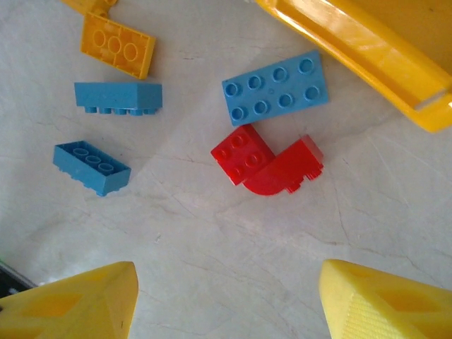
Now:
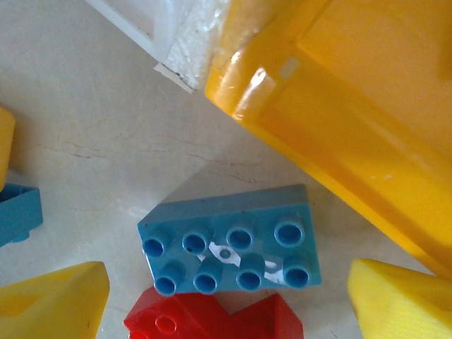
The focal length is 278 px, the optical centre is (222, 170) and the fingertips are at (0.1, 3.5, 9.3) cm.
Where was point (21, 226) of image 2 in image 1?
[151, 101]
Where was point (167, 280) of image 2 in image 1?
[238, 109]
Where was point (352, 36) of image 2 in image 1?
out of view
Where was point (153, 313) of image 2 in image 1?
[228, 138]
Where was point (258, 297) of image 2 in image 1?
[293, 139]
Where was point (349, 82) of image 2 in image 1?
out of view
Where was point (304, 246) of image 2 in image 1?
[315, 72]
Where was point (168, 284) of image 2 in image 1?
[238, 111]
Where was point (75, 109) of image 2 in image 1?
[186, 30]
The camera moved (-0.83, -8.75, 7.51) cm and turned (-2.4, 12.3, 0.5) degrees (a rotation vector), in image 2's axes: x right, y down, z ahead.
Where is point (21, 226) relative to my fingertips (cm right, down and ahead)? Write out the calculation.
Match in image 1: (151, 101)
Lens distortion: small
Corrected for the turn = (151, 101) rotated by (2.4, -12.3, -0.5) degrees = (81, 83)
Disparity in y = 83 - 226 = -143 px
Pixels from centre = 83 - 170 = -87 px
Depth = (focal length × move down - pixels from centre × move ahead) / disparity = (278 × (-8.75) - (-87) × 7.51) / (-143) = (-2432.5 - (-653.37)) / (-143) = -1779.13 / (-143) = 12.4 cm
Right of the camera = (x - centre x) × depth / focal length = (21 - 222) × 12.4 / 278 = -9.0 cm
Down from the camera = (y - centre y) × depth / focal length = (226 - 170) × 12.4 / 278 = 2.5 cm
From the fingertips = (right, down, depth) - fingertips = (-9.0, 2.5, 12.4) - (0.1, 3.5, 9.3) = (-9.1, -1.0, 3.1) cm
Between the fingers? no
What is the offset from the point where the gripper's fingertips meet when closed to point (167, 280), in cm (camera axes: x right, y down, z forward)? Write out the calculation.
Match in image 1: (238, 109)
Lens distortion: small
Corrected for the turn = (238, 109) rotated by (2.4, -12.3, -0.5) degrees = (177, 96)
Disparity in y = 96 - 280 = -184 px
Pixels from centre = 96 - 170 = -74 px
Depth = (focal length × move down - pixels from centre × move ahead) / disparity = (278 × (-8.75) - (-74) × 7.51) / (-184) = (-2432.5 - (-555.74)) / (-184) = -1876.76 / (-184) = 10.2 cm
Right of the camera = (x - centre x) × depth / focal length = (167 - 222) × 10.2 / 278 = -2.0 cm
Down from the camera = (y - centre y) × depth / focal length = (280 - 170) × 10.2 / 278 = 4.0 cm
From the fingertips = (right, down, depth) - fingertips = (-2.0, 4.0, 10.2) - (0.1, 3.5, 9.3) = (-2.1, 0.5, 0.9) cm
Between the fingers? maybe
